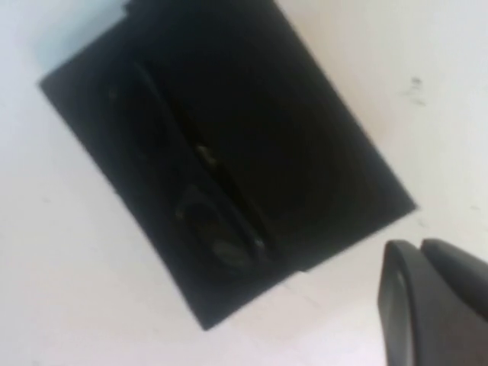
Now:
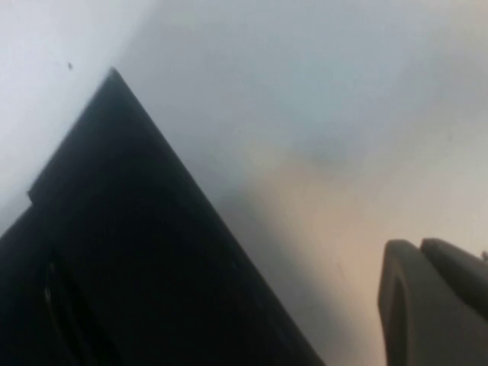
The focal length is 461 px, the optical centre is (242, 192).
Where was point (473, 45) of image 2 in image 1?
out of view
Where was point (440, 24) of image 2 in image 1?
out of view
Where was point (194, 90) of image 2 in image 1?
out of view
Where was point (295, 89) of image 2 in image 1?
out of view
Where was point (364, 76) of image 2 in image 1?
out of view
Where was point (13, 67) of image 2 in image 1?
out of view
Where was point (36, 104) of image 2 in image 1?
out of view
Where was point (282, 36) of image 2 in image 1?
out of view
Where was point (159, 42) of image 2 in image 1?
out of view
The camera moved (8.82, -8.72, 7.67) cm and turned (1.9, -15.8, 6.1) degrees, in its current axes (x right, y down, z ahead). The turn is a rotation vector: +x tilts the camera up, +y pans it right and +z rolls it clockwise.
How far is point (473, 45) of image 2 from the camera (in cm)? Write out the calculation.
Same point in image 1: out of view, so can't triangulate
Estimated depth ≈ 19.3 cm
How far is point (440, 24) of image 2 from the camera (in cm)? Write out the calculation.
Same point in image 1: out of view, so can't triangulate
Estimated depth ≈ 19.8 cm
